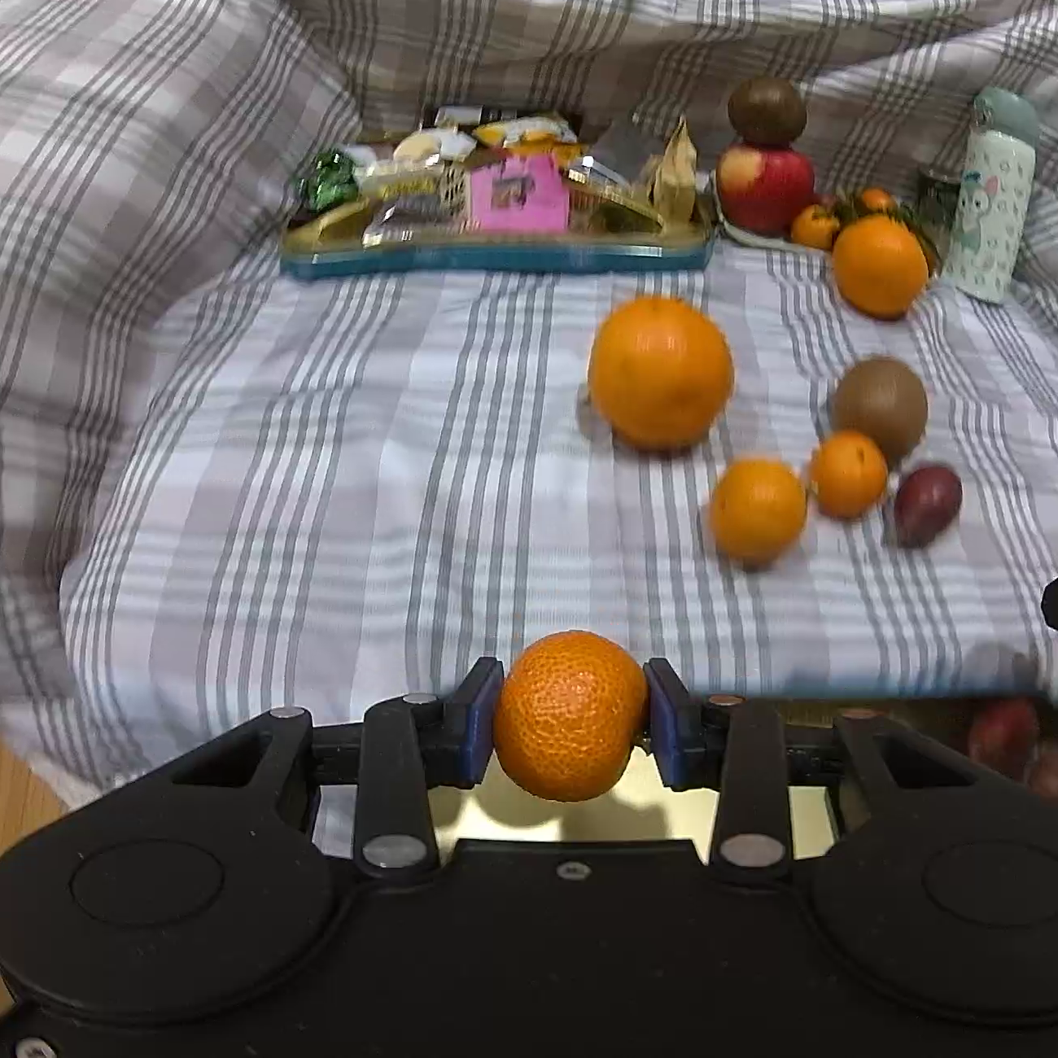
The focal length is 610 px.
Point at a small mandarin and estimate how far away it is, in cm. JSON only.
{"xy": [569, 714], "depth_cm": 12.0}
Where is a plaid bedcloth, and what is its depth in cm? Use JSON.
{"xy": [326, 487], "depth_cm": 26.4}
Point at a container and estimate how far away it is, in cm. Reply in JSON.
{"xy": [1055, 726], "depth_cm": 21.3}
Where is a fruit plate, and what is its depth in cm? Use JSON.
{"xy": [743, 234], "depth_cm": 40.2}
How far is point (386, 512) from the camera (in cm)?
25.6
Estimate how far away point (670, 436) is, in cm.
26.5
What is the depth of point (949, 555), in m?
0.26
